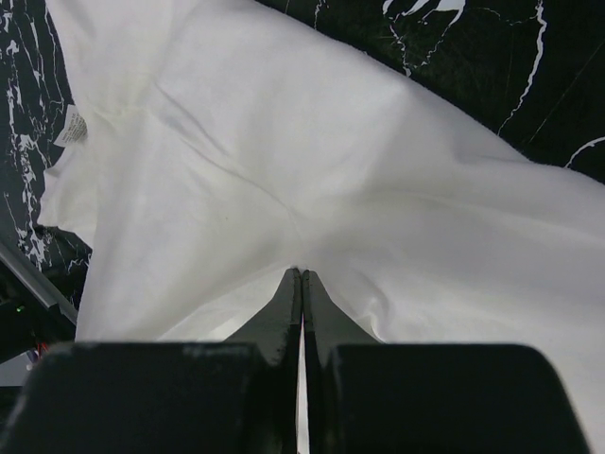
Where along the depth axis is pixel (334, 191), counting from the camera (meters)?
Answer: about 0.170m
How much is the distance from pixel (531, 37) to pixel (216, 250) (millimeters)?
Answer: about 166mm
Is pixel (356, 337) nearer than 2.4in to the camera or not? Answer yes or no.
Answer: no
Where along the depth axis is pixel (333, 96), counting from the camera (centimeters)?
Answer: about 15.6cm
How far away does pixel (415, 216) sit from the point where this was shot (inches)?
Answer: about 6.3in
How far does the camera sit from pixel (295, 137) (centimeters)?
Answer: about 17.3cm
